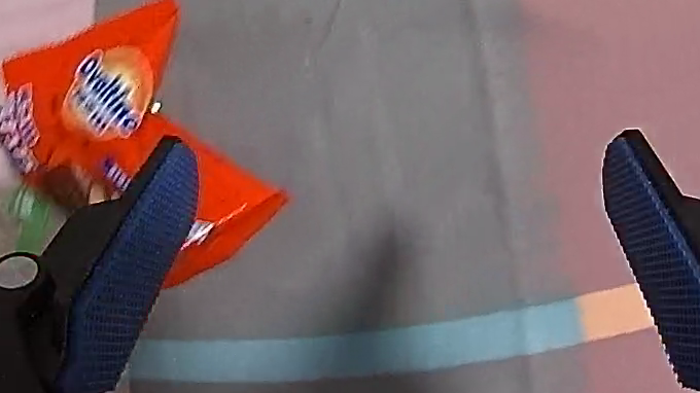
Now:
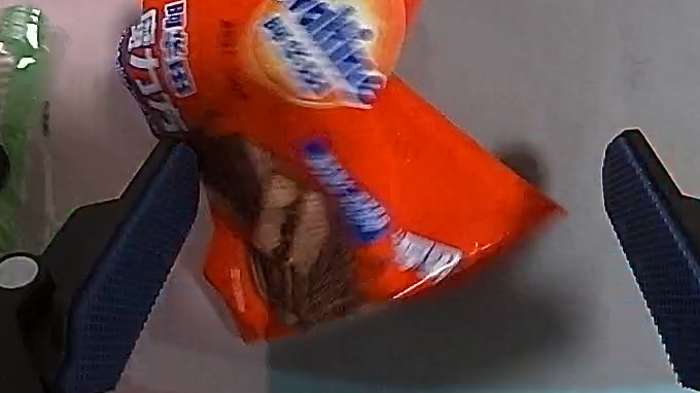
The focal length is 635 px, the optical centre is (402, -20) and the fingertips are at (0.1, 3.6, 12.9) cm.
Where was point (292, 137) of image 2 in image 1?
[95, 160]
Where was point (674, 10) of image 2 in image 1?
[350, 50]
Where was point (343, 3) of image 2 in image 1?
[116, 75]
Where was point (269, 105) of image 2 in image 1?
[81, 142]
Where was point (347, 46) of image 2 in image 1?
[117, 101]
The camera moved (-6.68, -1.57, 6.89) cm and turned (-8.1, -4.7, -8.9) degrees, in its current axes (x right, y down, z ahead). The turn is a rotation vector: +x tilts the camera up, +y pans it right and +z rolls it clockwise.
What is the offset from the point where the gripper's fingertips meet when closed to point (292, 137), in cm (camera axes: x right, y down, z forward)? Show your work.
In image 1: (95, 160)
Lens distortion: too large to triangulate
Estimated depth ~ 11.4 cm
Right of the camera = (x - centre x) * depth / focal length = (292 - 402) * 11.4 / 635 = -2.0 cm
Down from the camera = (y - centre y) * depth / focal length = (137 - (-20)) * 11.4 / 635 = 2.8 cm
Offset = (right, down, depth) - fingertips = (-2.0, 2.8, 11.4) - (0.1, 3.6, 12.9) = (-2.1, -0.8, -1.5) cm
Between the fingers? maybe
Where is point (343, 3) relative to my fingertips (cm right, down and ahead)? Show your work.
In image 1: (116, 75)
Lens distortion: too large to triangulate
Estimated depth ~ 11.7 cm
Right of the camera = (x - centre x) * depth / focal length = (343 - 402) * 11.7 / 635 = -1.1 cm
Down from the camera = (y - centre y) * depth / focal length = (3 - (-20)) * 11.7 / 635 = 0.4 cm
Offset = (right, down, depth) - fingertips = (-1.1, 0.4, 11.7) - (0.1, 3.6, 12.9) = (-1.2, -3.2, -1.2) cm
Between the fingers? no
